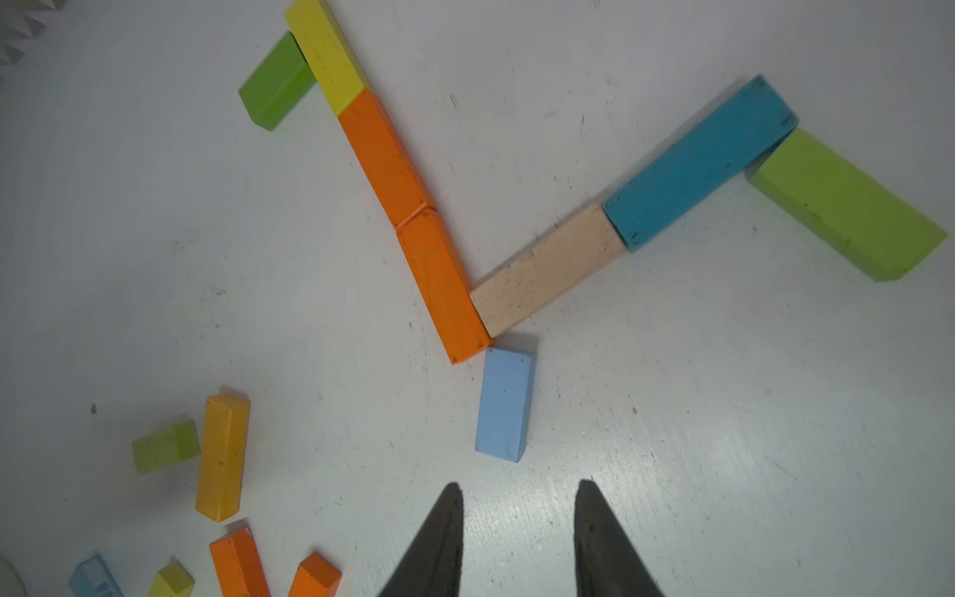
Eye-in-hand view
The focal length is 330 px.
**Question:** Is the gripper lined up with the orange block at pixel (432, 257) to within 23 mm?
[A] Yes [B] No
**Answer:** B

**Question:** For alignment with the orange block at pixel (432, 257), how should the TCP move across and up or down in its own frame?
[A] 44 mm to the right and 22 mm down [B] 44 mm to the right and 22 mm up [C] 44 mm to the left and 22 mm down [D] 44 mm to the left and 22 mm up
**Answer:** D

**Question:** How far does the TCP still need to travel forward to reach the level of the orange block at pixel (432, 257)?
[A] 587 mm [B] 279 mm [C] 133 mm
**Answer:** C

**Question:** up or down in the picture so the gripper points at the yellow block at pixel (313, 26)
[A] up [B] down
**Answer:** A

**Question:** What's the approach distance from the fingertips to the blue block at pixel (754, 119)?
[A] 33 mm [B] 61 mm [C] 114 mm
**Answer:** C

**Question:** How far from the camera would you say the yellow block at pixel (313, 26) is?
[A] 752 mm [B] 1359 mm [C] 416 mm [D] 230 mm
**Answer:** D

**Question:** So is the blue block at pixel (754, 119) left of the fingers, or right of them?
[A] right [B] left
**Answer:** A

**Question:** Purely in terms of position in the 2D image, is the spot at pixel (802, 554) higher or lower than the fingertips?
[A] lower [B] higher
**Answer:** A

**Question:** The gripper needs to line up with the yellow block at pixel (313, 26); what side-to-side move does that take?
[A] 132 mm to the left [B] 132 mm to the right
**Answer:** A

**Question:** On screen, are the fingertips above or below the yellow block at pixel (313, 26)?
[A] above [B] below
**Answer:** B

